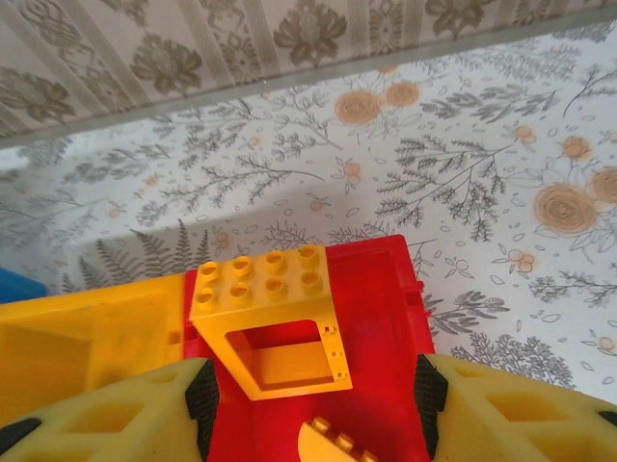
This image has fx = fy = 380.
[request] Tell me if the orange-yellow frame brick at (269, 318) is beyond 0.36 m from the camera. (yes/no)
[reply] No.
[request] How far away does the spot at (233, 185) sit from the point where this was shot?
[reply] ~0.319 m.
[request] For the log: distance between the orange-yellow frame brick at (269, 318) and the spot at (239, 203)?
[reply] ~0.159 m.
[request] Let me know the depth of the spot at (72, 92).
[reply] ~0.374 m.
